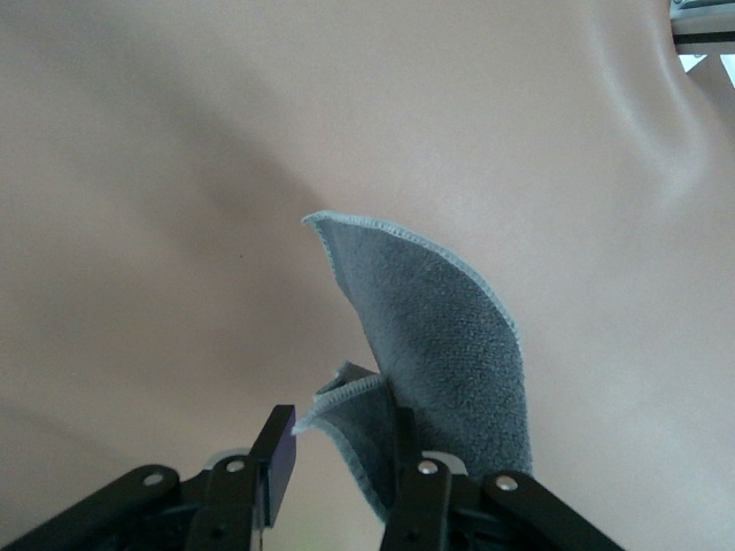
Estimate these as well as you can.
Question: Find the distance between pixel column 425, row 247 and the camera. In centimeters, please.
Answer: 16.0

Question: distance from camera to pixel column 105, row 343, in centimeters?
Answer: 46.9

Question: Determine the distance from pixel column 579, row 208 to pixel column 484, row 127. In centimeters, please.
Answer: 14.8

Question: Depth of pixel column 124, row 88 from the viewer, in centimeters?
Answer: 37.3

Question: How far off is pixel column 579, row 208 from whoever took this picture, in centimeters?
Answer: 48.9

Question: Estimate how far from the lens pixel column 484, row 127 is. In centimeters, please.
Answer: 43.5

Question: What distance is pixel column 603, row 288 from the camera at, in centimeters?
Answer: 54.2

